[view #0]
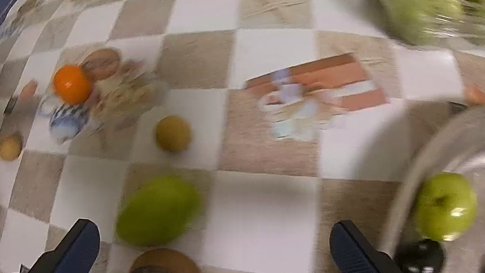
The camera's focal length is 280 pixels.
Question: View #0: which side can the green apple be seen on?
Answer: right

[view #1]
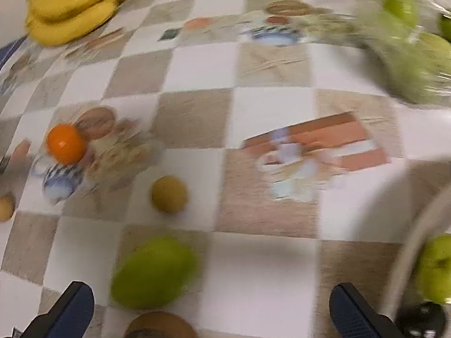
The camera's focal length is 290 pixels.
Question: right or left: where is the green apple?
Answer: right

